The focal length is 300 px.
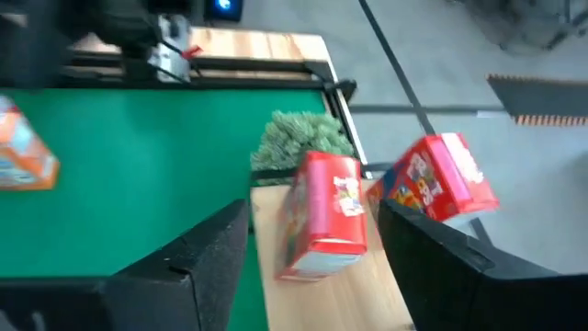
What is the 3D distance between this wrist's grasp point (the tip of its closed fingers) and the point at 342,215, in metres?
0.090

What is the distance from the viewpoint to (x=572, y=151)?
200.4cm

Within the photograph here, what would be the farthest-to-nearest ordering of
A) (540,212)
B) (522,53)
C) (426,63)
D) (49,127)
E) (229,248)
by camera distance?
1. (522,53)
2. (426,63)
3. (540,212)
4. (49,127)
5. (229,248)

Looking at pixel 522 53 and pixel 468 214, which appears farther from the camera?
pixel 522 53

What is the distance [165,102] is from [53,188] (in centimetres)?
21.7

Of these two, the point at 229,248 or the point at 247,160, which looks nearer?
the point at 229,248

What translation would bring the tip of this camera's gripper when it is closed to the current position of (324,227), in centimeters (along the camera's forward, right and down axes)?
(8.1, 0.9, 2.1)

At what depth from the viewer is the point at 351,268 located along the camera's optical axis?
1.012ft

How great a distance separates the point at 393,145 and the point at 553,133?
135.3 cm

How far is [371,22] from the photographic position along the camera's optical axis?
2.160 meters

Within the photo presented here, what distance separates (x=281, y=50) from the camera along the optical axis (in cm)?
66.6

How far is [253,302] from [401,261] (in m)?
0.363

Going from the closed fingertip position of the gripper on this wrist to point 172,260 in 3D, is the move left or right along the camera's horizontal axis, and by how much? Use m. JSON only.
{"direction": "left", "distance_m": 0.036}

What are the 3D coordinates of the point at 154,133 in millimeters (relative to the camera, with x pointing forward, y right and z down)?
(502, -233, -53)

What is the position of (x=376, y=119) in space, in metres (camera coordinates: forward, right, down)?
(1.642, 0.452, -0.247)

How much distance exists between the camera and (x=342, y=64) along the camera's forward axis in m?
1.826

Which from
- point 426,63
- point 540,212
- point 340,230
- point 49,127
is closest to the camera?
point 340,230

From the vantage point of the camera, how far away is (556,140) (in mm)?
2013

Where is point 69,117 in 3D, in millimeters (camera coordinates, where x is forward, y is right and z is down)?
(483, -365, -78)

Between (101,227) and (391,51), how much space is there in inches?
80.41

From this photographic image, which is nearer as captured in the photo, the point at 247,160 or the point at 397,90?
the point at 247,160

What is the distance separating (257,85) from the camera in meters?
0.593

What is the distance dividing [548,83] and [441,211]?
9.089 feet

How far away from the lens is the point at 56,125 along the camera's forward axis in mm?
471

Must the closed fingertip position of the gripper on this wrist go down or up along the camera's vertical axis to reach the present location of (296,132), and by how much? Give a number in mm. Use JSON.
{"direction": "up", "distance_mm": 61}

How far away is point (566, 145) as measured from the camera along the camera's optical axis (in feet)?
6.610

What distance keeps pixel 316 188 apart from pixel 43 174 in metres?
0.410
